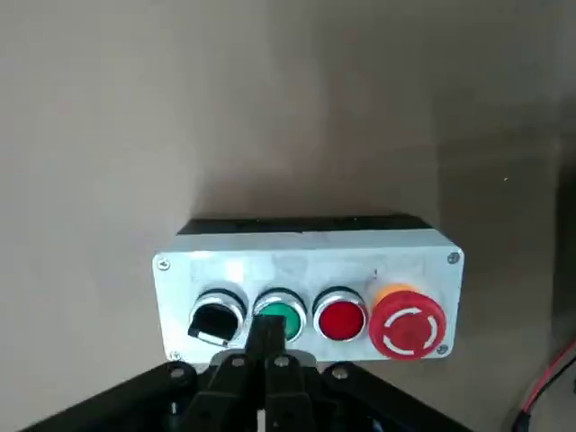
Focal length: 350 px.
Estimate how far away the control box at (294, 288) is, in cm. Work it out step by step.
Physical size ~ 16.9 cm
Edge pixels: (156, 292), (461, 285)
Size in the image = sqrt((461 - 156)**2 + (292 - 285)**2) = 305 px
Depth = focal length * physical size / size in the image = 350 * 16.9 / 305 = 19.4 cm
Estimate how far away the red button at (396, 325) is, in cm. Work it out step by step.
Physical size ~ 3.8 cm
Edge pixels: (369, 325), (445, 325)
Size in the image = 445 - 369 = 76 px
Depth = focal length * physical size / size in the image = 350 * 3.8 / 76 = 17.5 cm
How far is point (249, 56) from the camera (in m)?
0.221
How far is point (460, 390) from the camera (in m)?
0.291
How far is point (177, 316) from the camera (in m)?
0.196
